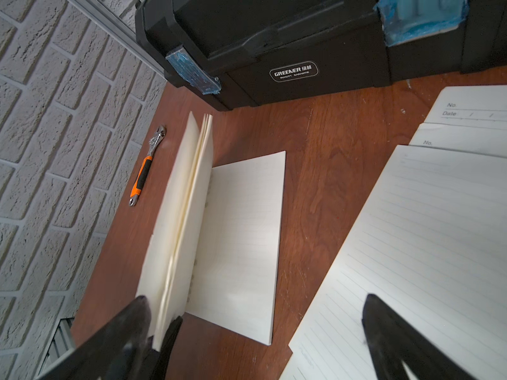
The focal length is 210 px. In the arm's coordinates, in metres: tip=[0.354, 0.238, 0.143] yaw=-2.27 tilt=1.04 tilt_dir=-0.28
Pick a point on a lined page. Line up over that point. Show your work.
Lined page: pixel (243, 230)
Going straight down, the gripper lands at: (341, 302)
Error right in the image ≈ -0.115 m
Error up in the image ≈ 0.077 m
Image right, in the arm's axes = (cos(yaw), sin(yaw)) = (cos(-2.27), sin(-2.27)) = (-0.644, -0.765)
Image up, in the arm's axes = (-sin(yaw), cos(yaw)) = (0.765, -0.644)
Move = error right * image right + error up * image up = -0.115 * (-0.644, -0.765) + 0.077 * (0.765, -0.644) = (0.133, 0.038) m
Target = tip + move = (0.354, 0.238) + (0.133, 0.038) = (0.487, 0.276) m
Distance to move = sqrt(0.133^2 + 0.038^2) = 0.138 m
Lined up already (within 0.02 m)? 0.138 >= 0.02, so no
